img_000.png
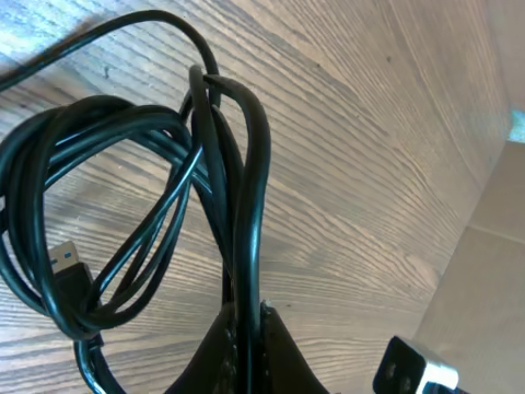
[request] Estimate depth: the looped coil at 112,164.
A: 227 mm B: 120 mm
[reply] A
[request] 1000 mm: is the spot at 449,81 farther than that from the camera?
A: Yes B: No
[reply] B
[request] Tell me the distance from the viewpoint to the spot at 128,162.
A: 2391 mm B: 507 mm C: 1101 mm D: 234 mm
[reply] D
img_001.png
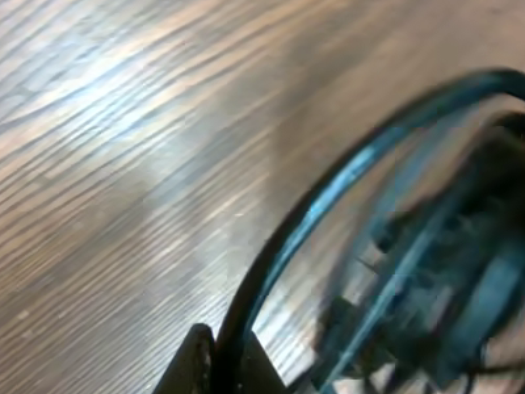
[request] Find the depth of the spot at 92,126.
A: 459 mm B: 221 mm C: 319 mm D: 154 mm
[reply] B
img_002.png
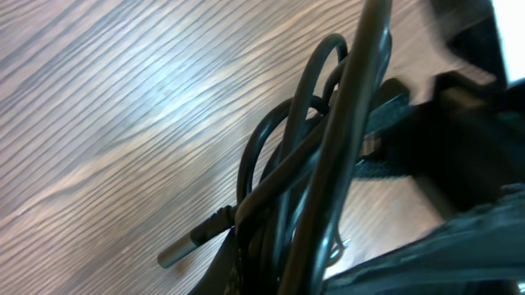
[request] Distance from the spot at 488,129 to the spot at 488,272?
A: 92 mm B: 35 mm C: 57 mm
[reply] C
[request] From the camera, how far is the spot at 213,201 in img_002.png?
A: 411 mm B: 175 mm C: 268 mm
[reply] C
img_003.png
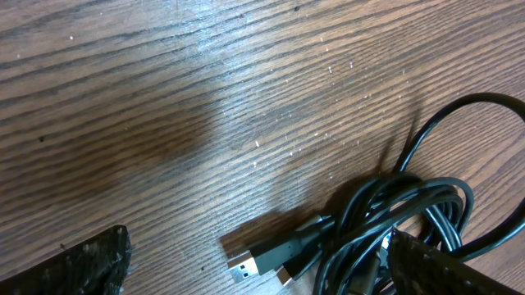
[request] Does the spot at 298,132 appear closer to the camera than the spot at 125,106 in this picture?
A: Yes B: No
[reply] B
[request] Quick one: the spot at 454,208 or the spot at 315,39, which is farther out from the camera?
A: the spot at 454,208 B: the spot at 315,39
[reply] A
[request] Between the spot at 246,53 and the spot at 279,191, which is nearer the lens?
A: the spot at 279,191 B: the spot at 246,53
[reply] B
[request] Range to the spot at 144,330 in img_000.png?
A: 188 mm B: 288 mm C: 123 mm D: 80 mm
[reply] B
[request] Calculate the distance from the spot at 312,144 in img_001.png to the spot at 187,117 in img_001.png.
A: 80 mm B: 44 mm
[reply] A
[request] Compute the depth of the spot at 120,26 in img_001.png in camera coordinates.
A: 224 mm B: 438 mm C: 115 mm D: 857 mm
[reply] A
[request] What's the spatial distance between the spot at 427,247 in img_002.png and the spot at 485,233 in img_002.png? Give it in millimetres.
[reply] 16 mm
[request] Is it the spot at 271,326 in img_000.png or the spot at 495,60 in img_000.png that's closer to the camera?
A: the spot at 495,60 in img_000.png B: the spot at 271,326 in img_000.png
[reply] B
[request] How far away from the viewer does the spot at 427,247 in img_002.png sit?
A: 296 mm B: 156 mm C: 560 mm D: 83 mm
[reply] D
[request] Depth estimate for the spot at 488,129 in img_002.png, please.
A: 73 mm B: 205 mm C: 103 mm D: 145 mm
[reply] C
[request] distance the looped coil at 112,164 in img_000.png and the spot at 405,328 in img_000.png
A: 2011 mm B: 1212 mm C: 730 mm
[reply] C
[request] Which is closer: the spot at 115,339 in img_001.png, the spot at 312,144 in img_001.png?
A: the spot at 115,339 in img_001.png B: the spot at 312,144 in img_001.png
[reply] A
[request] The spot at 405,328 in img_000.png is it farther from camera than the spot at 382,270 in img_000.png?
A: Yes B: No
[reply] A
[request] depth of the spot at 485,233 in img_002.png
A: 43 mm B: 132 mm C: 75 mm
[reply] C
